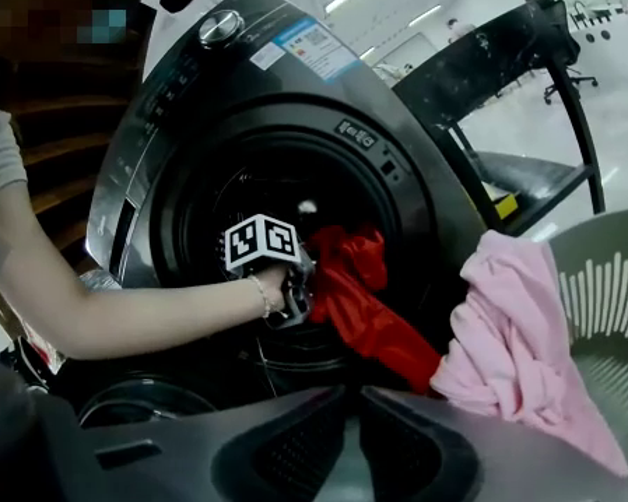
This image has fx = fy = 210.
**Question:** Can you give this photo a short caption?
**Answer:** Handling laundry at a front-loading washer

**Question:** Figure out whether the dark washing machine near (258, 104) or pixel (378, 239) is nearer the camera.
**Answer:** The dark washing machine near (258, 104), by the look of it.

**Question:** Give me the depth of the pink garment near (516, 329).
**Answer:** About 14.2 centimetres.

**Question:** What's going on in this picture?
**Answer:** A person's arm with a marker-covered device at the hand reaches to a red cloth at the open drum of a dark washing machine, with a pink cloth draped over a basket nearby.

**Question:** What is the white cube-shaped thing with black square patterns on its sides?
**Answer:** It is a block of printed fiducial markers, the kind used for visual tracking.

